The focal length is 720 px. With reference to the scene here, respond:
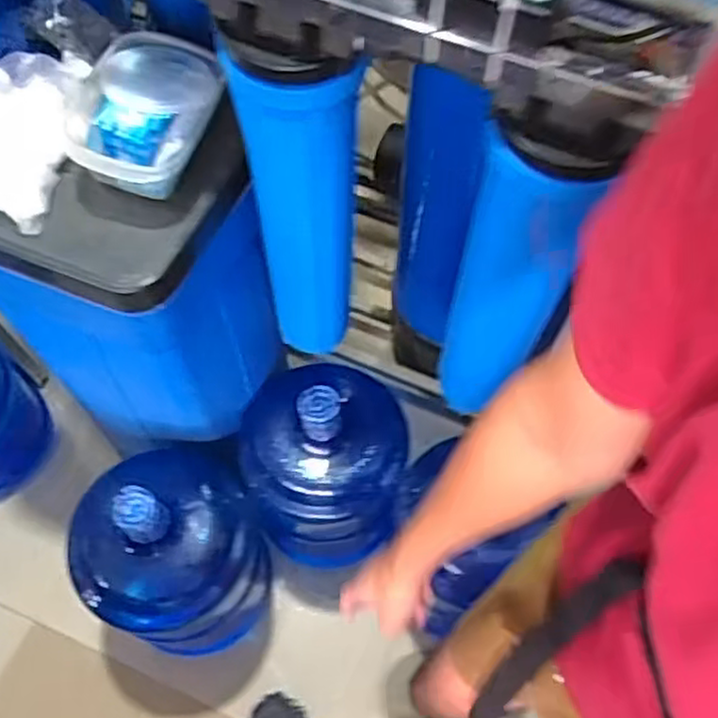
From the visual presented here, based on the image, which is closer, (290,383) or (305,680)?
(290,383)

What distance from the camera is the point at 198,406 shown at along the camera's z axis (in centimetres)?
97.8

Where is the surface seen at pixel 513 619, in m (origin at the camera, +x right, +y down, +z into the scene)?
(0.137, 0.232, 0.641)

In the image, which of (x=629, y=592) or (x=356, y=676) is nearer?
(x=629, y=592)

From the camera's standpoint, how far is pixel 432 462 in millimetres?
1075

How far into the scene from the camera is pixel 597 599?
51.6cm

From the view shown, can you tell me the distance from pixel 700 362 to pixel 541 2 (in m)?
0.30

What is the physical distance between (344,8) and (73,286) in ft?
1.25

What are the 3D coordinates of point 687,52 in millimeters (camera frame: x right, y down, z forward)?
(229, -214, 497)

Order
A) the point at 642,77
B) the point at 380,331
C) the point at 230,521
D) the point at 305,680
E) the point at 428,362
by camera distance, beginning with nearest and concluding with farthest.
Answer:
the point at 642,77 < the point at 230,521 < the point at 305,680 < the point at 428,362 < the point at 380,331

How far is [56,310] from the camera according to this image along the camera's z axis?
0.78 meters

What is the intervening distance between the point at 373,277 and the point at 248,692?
819mm

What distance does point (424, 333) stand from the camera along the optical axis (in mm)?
1234

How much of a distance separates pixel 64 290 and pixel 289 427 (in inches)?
16.25

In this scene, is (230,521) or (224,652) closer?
(230,521)

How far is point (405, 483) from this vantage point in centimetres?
107.5

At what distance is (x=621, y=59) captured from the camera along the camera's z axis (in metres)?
0.50

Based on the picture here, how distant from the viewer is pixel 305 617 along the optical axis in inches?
48.80

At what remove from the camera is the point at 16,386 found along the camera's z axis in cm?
129.7

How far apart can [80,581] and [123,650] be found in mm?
246

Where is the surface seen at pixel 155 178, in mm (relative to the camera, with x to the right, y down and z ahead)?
(-188, -167, 674)

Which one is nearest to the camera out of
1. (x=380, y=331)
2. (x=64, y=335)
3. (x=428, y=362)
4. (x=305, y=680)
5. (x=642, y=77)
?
(x=642, y=77)

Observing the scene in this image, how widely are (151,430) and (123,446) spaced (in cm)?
16.7
